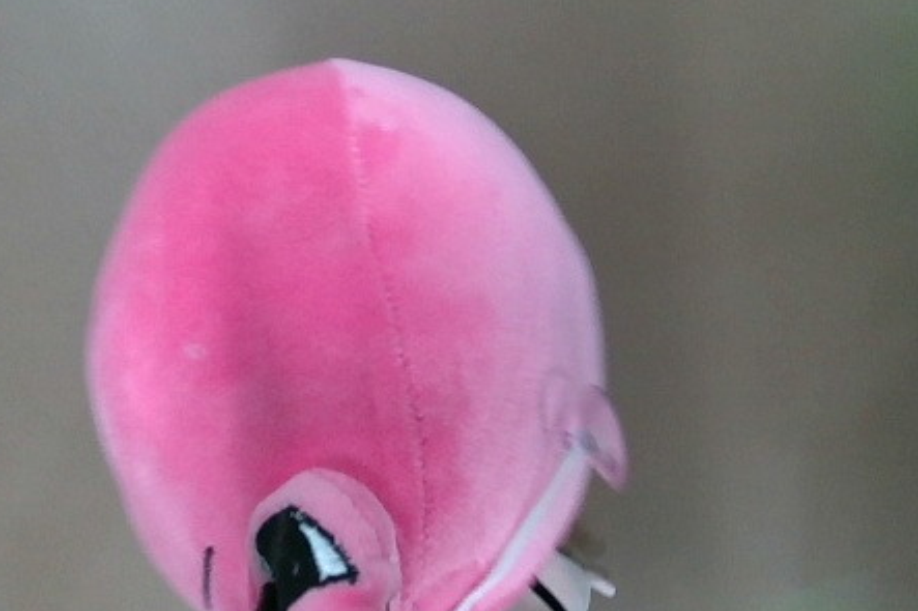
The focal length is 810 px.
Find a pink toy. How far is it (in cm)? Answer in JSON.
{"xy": [345, 326], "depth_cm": 18.3}
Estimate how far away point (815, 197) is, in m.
0.64
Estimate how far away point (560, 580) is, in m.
0.70
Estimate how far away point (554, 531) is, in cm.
17.5
